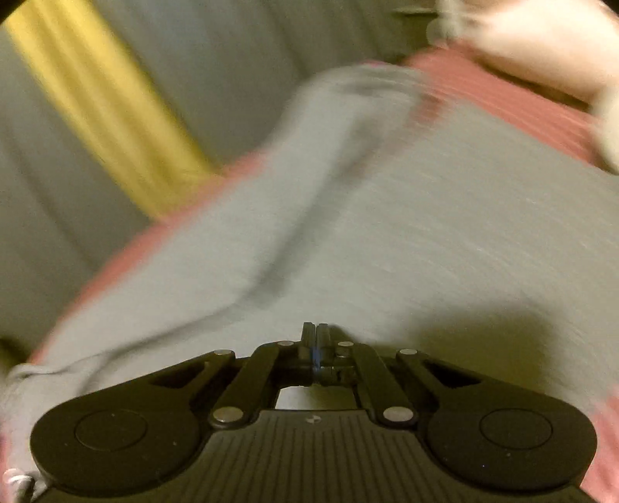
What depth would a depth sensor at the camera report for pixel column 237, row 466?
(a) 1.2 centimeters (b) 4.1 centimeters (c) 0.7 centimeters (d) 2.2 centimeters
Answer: b
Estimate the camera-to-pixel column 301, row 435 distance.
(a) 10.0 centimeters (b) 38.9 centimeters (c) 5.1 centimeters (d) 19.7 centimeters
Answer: c
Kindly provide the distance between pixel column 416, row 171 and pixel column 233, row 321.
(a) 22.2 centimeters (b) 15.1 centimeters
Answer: b
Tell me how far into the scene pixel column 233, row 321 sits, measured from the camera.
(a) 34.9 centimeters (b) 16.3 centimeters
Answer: b
